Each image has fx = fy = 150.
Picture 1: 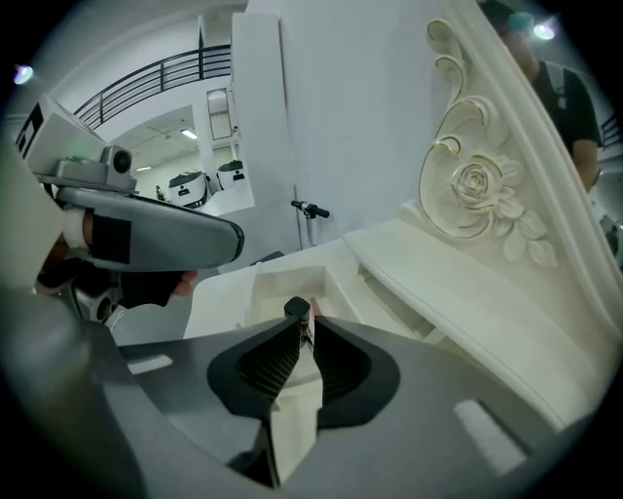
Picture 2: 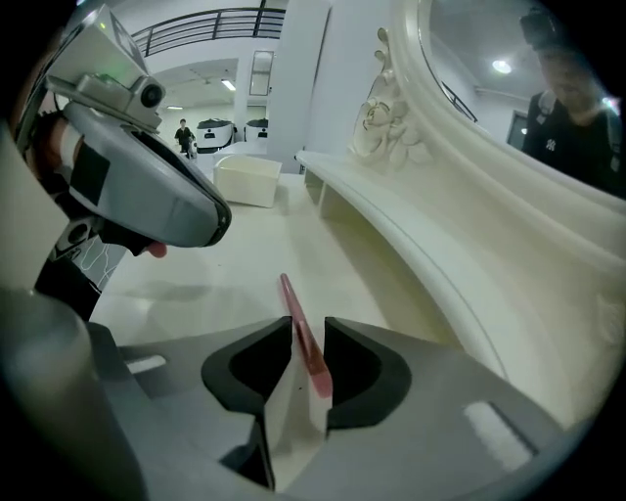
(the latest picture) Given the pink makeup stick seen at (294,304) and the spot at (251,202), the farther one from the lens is the spot at (251,202).
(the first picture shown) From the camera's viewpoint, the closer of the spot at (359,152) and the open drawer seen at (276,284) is the open drawer seen at (276,284).
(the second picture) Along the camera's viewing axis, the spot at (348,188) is 133 mm out.
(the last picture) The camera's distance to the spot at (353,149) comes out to 298 mm.
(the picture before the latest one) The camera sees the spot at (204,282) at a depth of 277 mm.
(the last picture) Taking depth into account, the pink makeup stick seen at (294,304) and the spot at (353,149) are 343 mm apart.
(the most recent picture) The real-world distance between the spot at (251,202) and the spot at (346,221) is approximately 173 mm.
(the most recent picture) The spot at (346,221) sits 262 mm from the camera.
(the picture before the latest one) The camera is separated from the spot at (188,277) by 91 mm.
